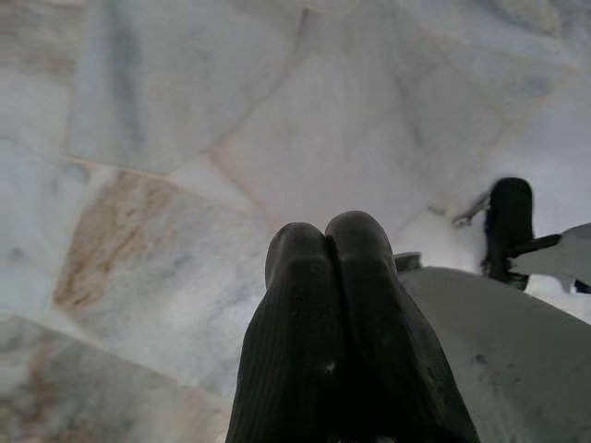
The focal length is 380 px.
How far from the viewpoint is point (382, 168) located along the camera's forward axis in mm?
607

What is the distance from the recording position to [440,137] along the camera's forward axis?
601 mm

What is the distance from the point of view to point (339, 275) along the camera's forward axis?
0.07 m

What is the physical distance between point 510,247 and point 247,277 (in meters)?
0.41

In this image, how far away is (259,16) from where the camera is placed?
58.3 centimetres

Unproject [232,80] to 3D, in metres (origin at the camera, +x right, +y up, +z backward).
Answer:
(-0.106, 0.224, -0.593)

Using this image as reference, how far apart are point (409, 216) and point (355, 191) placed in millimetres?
98

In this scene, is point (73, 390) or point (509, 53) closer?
point (509, 53)

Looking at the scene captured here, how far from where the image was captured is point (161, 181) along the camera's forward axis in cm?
60.9

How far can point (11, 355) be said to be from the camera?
64.1 centimetres

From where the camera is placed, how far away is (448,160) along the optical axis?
604mm

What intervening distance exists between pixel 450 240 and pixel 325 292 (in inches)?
23.85

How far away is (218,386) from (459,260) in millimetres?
463

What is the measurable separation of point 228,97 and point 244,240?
0.761 ft

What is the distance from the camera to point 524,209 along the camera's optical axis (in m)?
0.58

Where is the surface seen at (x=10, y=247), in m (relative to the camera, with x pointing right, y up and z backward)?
(-0.484, -0.044, -0.623)

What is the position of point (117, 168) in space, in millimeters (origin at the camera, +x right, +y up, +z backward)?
(-295, 87, -608)

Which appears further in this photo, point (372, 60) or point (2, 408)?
point (2, 408)

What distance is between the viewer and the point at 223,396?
648mm

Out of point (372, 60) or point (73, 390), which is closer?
point (372, 60)

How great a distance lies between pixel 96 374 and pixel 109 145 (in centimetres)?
39.3
